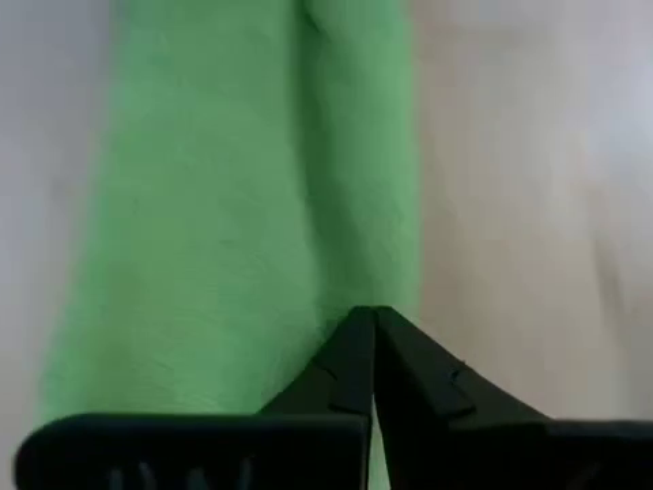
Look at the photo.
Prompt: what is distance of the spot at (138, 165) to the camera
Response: 0.128 m

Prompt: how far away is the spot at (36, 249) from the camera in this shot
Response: 0.123 m

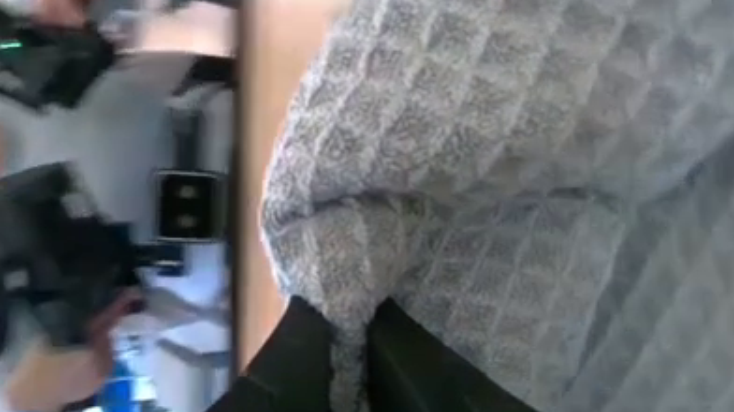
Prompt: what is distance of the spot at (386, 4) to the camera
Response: 0.095 m

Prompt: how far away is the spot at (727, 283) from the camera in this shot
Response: 0.097 m

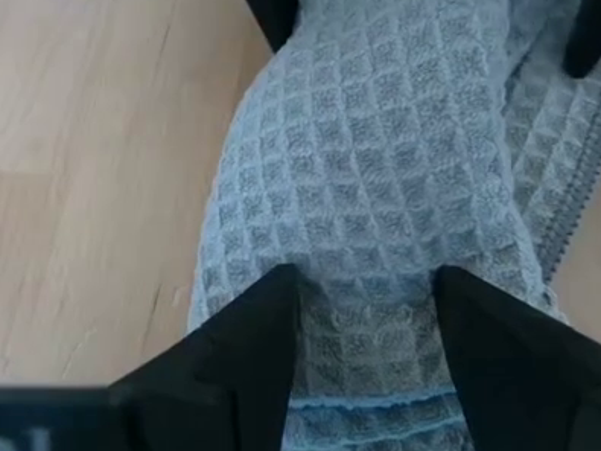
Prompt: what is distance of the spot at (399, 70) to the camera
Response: 0.108 m

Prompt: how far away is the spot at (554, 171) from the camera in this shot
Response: 0.114 m

